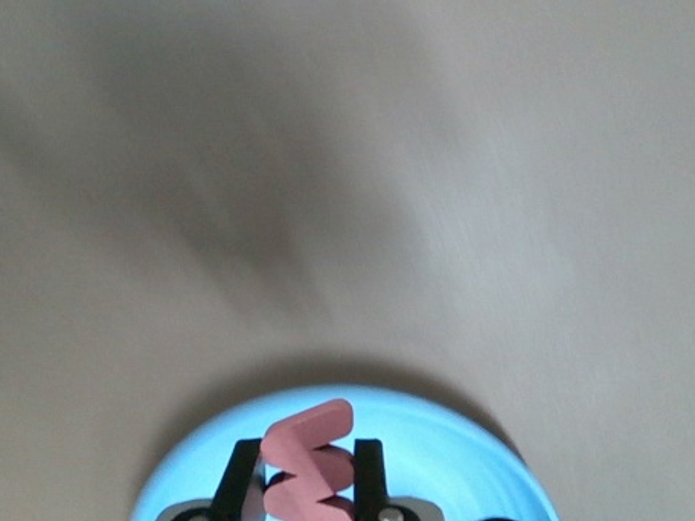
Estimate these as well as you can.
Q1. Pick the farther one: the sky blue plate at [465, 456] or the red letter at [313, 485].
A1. the sky blue plate

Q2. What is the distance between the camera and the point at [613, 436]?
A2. 26cm

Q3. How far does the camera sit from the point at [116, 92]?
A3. 24cm

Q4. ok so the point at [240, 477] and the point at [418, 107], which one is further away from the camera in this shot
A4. the point at [418, 107]

